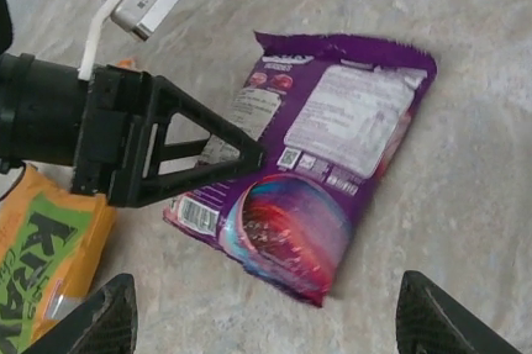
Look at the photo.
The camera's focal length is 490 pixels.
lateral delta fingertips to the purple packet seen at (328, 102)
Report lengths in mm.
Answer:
Right: 38mm.
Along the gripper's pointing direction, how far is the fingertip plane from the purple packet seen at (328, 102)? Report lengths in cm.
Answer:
19.4cm.
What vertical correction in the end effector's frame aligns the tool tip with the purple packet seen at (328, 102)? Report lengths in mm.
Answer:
Down: 42mm.
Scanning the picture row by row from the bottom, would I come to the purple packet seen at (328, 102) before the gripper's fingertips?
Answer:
No.
